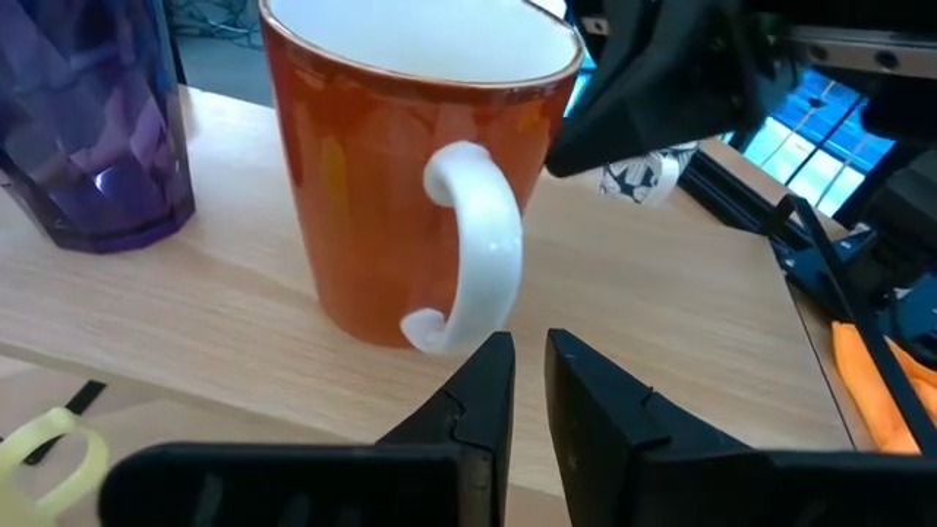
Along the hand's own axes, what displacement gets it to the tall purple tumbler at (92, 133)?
Left 14.9 centimetres / up 4.3 centimetres / forward 8.0 centimetres

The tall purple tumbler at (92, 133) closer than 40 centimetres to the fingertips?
Yes

